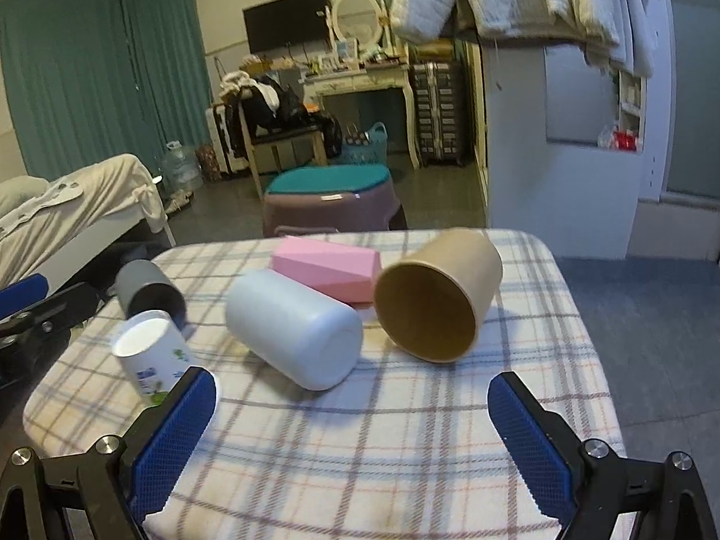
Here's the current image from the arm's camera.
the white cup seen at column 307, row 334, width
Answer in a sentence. Width-wise, the white cup seen at column 307, row 334 comes in at 64 mm.
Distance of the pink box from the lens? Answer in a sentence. The distance between the lens and the pink box is 321 mm.
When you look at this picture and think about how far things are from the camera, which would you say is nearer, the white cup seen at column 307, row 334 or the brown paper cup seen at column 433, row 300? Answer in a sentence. Of the brown paper cup seen at column 433, row 300 and the white cup seen at column 307, row 334, the one nearer the lens is the white cup.
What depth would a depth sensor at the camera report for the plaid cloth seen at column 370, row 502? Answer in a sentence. From where the picture was taken, the plaid cloth seen at column 370, row 502 is about 181 mm away.
